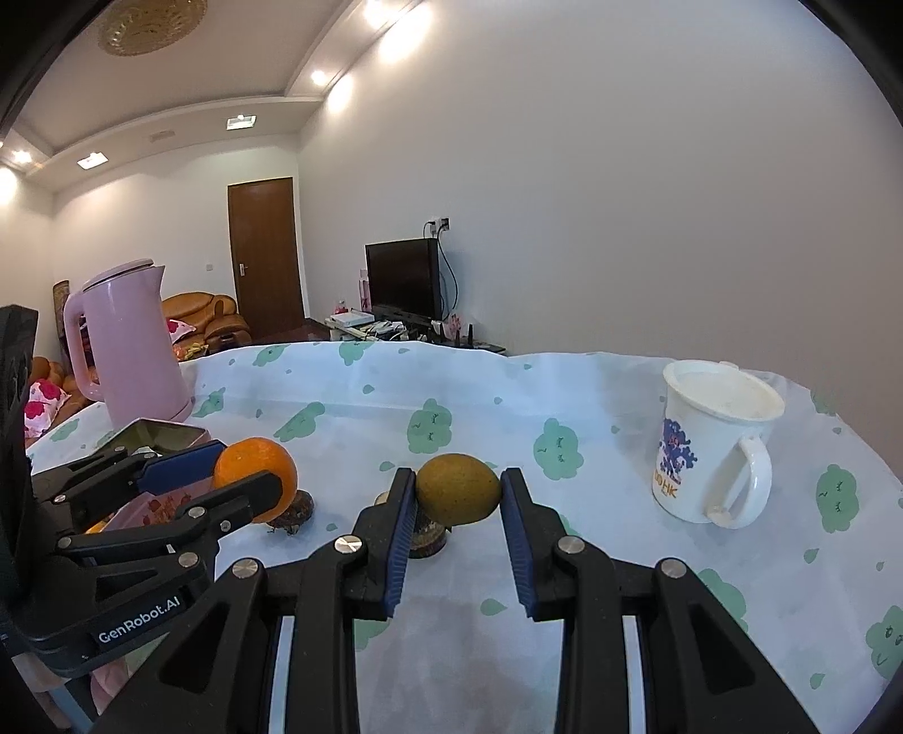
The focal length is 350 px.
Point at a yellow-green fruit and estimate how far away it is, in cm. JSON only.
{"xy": [459, 490], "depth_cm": 10.8}
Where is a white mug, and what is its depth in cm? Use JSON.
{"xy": [719, 411], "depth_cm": 16.1}
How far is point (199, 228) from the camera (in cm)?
296.7
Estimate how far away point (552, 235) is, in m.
1.252
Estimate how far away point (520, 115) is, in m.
1.134
